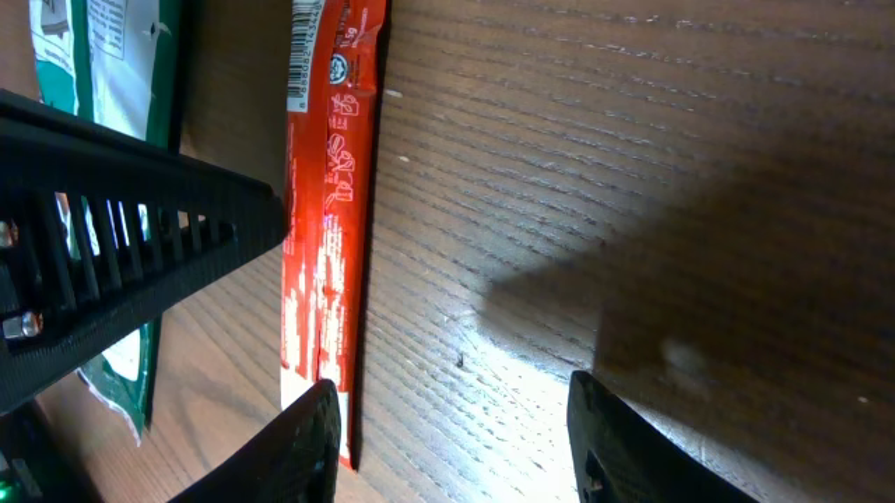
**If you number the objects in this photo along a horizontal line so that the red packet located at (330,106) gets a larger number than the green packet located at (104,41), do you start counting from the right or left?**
left

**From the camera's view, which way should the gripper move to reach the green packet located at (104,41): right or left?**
left

